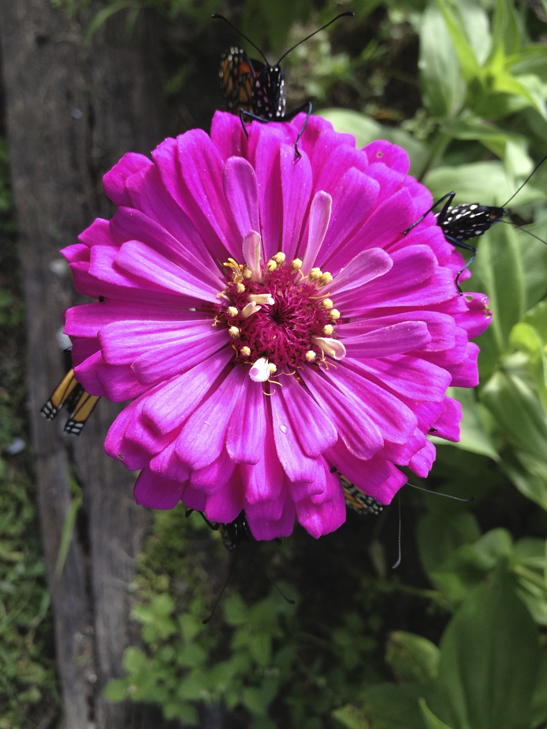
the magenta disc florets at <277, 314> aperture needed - 0.026 m
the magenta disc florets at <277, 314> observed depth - 0.152 m
